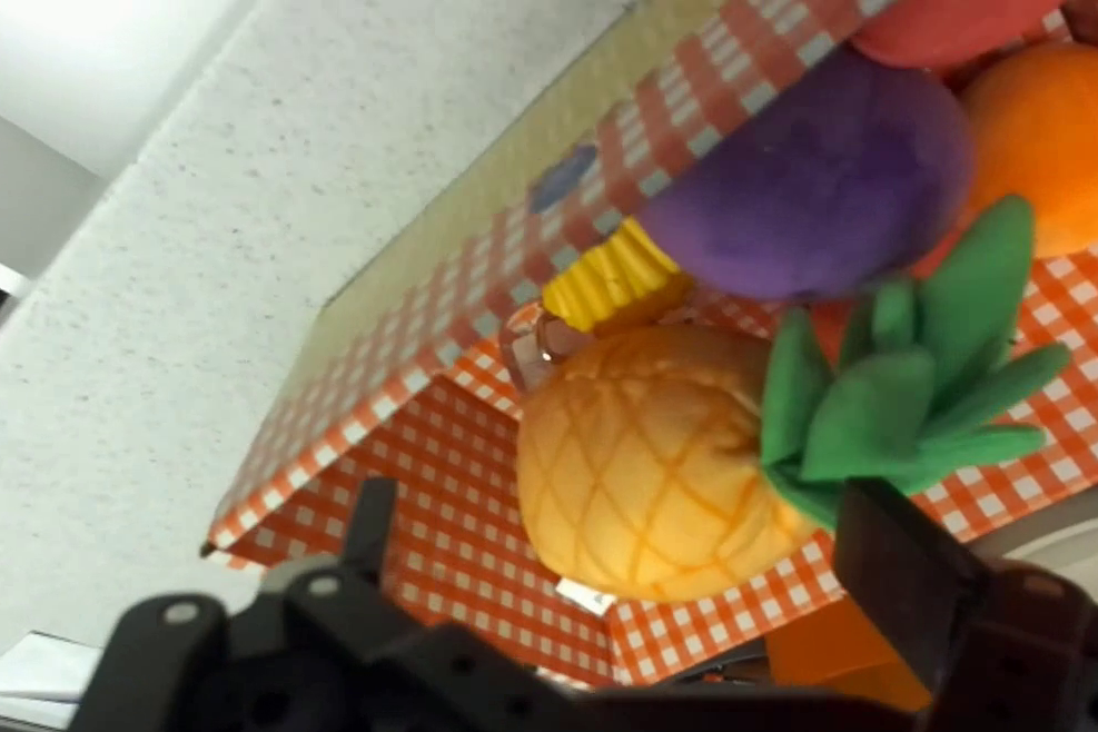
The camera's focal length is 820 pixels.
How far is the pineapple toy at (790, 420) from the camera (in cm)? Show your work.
Actual size ≈ 13.3 cm
Edge pixels: (522, 514), (1007, 345)
Apparent size = √((1007 − 522)² + (514 − 345)²) = 514 px
Depth = focal length × actual size / apparent size = 820 × 13.3 / 514 = 21.2 cm
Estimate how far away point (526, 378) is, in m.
0.298
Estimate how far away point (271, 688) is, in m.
0.114
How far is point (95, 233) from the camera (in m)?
0.257
